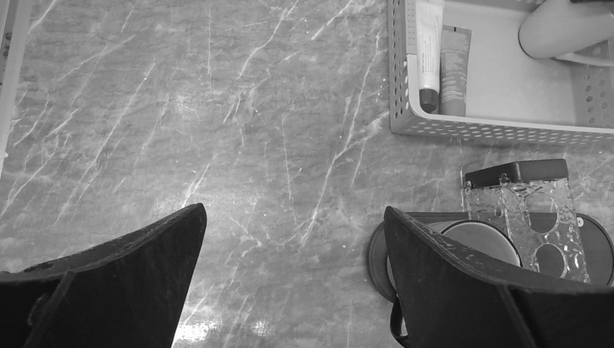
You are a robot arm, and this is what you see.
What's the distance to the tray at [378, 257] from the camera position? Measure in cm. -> about 32.8cm
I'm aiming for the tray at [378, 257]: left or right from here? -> right
